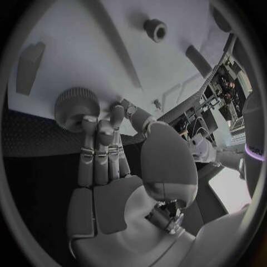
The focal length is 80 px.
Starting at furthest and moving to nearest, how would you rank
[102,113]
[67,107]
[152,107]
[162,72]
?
[152,107]
[102,113]
[162,72]
[67,107]

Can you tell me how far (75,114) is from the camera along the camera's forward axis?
63 millimetres

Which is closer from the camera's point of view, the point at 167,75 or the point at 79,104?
the point at 79,104

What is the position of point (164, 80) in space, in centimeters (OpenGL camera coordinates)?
(5.7, 7.3, -10.9)

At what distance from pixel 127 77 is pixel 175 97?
0.18m

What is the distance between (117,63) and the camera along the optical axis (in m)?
0.07

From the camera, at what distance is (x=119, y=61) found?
0.06 m

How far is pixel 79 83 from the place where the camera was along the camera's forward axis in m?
0.06

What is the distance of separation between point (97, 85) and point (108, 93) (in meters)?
0.02

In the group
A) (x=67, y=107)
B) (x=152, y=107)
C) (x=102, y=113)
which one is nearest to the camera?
(x=67, y=107)

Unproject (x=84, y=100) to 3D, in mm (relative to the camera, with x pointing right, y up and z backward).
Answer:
(-48, 26, -65)

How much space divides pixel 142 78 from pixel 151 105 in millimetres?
107

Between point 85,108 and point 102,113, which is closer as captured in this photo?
point 85,108

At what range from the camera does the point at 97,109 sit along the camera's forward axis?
0.09 metres

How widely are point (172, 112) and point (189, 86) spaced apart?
20.7 centimetres

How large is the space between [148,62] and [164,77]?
0.159 ft

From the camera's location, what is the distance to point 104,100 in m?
0.10

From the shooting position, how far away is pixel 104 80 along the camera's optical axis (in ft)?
0.25

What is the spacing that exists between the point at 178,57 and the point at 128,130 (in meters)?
0.23

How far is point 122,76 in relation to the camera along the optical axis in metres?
0.08

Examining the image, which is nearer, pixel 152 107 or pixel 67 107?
pixel 67 107

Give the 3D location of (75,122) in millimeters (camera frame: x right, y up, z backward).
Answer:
(-65, 10, -73)

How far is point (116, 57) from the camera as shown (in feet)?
0.19
